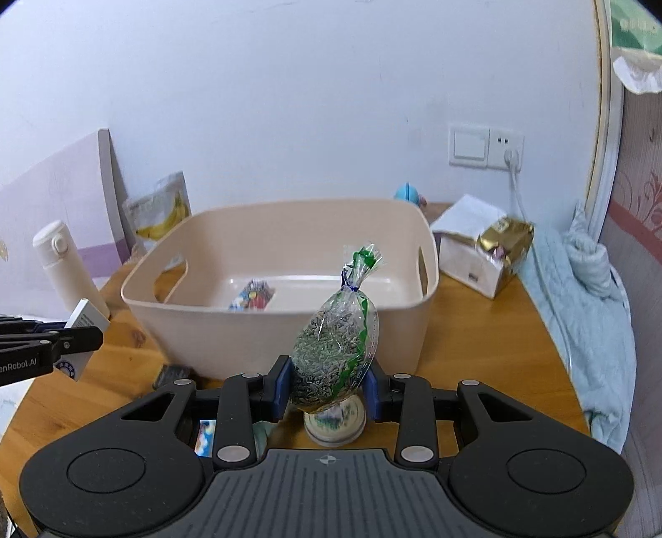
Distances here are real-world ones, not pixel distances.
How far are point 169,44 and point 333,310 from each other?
704mm

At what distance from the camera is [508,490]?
3.9cm

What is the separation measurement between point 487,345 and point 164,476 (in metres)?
0.342

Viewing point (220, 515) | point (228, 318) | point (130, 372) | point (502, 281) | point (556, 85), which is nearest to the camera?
point (220, 515)

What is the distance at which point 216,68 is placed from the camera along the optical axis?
0.513m

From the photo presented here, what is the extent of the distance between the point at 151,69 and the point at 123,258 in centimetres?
47.3

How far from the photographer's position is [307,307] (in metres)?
0.387

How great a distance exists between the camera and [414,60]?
485mm

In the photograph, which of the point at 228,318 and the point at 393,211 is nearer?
the point at 228,318

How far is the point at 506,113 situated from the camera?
514 millimetres

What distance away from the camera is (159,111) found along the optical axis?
22.19 inches

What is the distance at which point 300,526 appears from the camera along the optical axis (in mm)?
36

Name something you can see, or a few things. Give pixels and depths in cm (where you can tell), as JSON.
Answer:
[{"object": "wooden table", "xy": [489, 332], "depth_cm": 32.7}, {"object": "beige bin", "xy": [289, 332]}]

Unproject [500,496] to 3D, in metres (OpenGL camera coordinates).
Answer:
(0.031, -0.040, -0.038)

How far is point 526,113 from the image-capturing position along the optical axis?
0.504 meters

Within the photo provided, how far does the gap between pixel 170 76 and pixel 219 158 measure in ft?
0.769

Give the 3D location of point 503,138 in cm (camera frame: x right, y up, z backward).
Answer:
(36.0, 27.9, -54.1)
